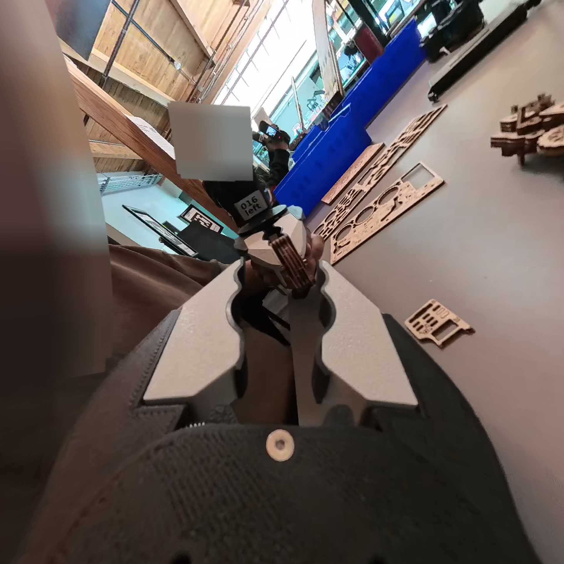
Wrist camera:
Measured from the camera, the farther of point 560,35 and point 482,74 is point 482,74.
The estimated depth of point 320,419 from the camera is 197mm.
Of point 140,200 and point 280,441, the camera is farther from point 140,200.
